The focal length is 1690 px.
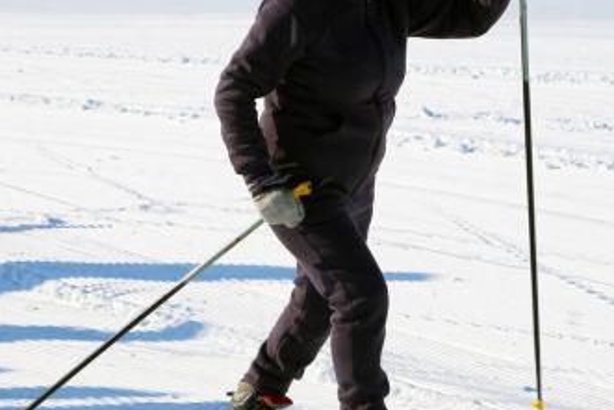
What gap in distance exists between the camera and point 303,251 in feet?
15.8

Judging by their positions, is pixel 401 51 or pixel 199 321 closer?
pixel 401 51

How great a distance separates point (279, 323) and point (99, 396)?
813mm

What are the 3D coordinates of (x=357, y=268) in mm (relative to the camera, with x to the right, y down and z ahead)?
(140, 175, 4736)

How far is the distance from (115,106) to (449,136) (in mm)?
2694

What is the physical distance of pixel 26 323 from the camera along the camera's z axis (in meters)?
6.64

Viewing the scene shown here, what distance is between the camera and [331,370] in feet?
19.5

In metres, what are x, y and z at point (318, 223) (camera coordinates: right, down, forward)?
(0.03, 0.05, 4.76)

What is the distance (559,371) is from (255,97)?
74.1 inches

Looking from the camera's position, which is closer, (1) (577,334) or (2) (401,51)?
(2) (401,51)

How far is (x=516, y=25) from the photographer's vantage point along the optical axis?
1557cm

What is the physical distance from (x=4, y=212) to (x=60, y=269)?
1.35 metres

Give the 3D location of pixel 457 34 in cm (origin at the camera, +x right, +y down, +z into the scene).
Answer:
(45, -51, 504)

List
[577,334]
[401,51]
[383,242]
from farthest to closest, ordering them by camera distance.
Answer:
[383,242]
[577,334]
[401,51]

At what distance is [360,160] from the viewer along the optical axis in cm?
480

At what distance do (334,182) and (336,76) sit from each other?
31 cm

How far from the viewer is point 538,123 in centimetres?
1092

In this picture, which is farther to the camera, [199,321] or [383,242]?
[383,242]

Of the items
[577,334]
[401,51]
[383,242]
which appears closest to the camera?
[401,51]

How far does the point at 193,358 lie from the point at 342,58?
187 centimetres

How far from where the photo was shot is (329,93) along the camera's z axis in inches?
184

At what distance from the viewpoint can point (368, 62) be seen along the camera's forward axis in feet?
15.4

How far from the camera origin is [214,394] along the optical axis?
5754 mm
